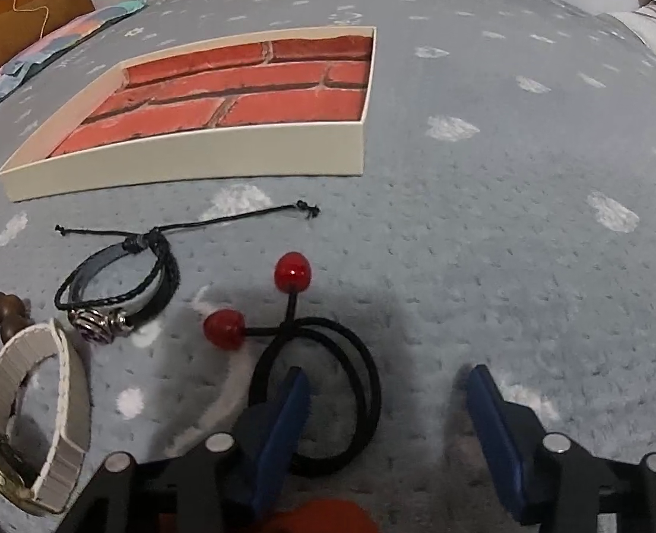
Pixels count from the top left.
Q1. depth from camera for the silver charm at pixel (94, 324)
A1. about 13.2 cm

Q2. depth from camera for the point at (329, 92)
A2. about 28.5 cm

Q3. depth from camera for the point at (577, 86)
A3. about 31.1 cm

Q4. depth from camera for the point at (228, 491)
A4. about 6.4 cm

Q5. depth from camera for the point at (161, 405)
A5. about 12.1 cm

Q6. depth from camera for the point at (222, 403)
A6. about 12.1 cm

